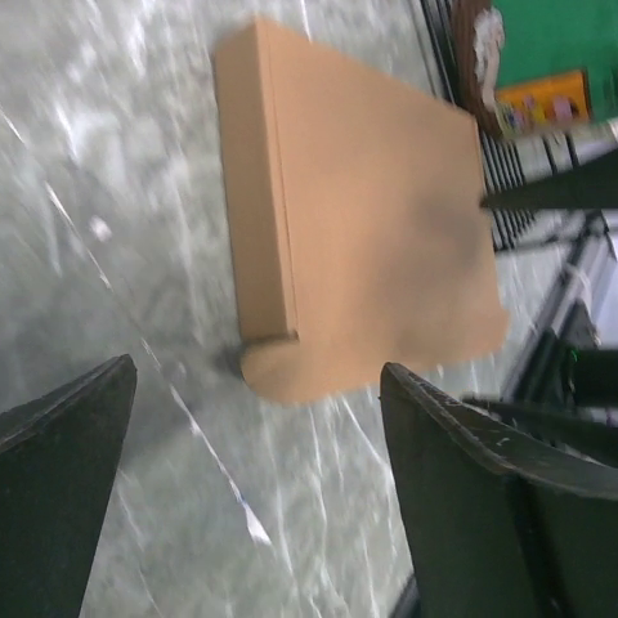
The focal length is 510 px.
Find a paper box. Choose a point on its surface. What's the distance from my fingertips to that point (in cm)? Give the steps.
Where the fingertips would meet: at (255, 372), depth ≈ 14.9 cm
Paper box: at (367, 219), depth ≈ 24.0 cm
Ahead = object depth - fingertip depth = 24.0 - 14.9 = 9.1 cm
Right of the fingertips ≈ 5.0 cm
Down from the fingertips ≈ -6.2 cm
Total distance = √(ahead² + right² + down²) = √(9.1² + 5.0² + (-6.2)²) = 12.1 cm
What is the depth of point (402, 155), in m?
0.267
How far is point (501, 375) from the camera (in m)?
0.406
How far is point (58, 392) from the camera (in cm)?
11.3
